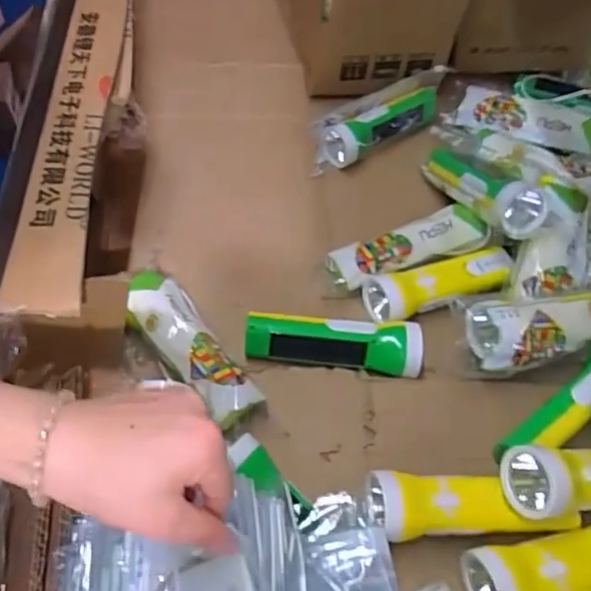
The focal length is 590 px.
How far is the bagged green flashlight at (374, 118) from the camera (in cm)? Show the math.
Edge pixels: (316, 141), (448, 71)
Real size ≈ 19.2 cm
Size in pixels = √((448 - 316)² + (141 - 71)²) = 149 px
Distance from the camera = focal length × real size / size in pixels = 590 × 19.2 / 149 = 76.0 cm
